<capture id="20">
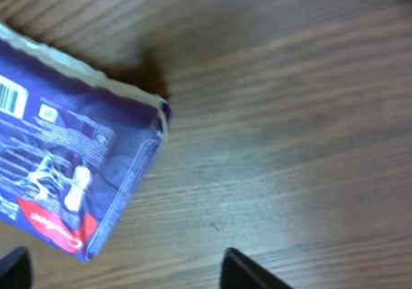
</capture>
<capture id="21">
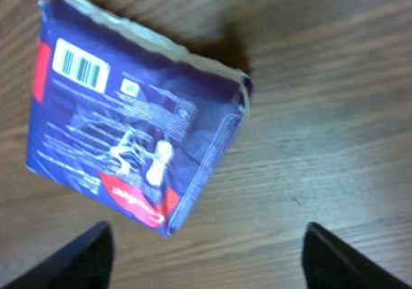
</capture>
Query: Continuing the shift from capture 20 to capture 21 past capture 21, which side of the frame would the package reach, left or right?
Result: Right.
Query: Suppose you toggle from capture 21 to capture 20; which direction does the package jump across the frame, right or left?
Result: Left.
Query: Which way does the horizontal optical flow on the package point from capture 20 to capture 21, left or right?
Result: Right.
